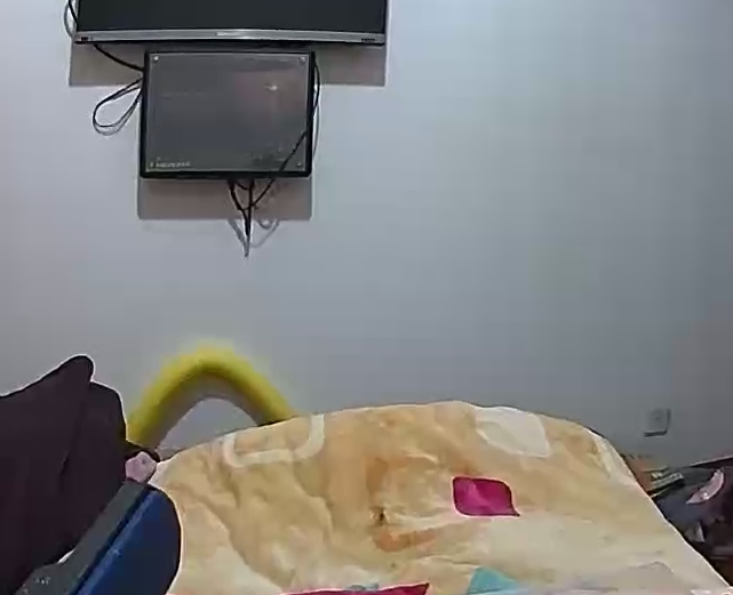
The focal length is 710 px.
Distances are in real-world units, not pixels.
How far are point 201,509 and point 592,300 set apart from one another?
4.332 ft

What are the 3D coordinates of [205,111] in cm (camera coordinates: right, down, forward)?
(-37.0, -41.4, 151.9)

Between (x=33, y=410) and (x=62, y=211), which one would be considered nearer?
(x=33, y=410)

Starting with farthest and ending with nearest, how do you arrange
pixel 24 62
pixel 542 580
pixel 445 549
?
1. pixel 24 62
2. pixel 445 549
3. pixel 542 580

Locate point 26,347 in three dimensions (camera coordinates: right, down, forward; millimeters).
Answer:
(-844, 123, 1592)

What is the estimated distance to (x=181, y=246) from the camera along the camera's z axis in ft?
5.36

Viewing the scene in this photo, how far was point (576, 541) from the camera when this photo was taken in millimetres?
799

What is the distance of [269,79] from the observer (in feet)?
5.03

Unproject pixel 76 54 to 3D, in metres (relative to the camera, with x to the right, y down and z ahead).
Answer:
(-0.708, -0.567, 1.506)

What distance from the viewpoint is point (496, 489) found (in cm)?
92.7

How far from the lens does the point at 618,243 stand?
1851 mm

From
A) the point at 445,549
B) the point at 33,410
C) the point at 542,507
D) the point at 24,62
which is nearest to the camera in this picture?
the point at 445,549

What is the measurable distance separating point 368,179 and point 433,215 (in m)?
0.19

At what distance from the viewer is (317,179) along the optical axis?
5.473 ft

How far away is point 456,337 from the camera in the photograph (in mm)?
1802

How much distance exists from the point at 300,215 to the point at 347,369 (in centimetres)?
40.1

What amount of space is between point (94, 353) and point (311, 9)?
96.0cm

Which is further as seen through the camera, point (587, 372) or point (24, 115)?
point (587, 372)

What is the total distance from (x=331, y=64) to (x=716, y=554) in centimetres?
159.6

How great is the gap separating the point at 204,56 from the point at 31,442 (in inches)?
37.22

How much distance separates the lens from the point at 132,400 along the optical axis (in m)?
1.66

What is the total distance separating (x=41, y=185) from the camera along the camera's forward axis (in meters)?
1.54

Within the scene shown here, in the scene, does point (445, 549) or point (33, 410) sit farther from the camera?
point (33, 410)
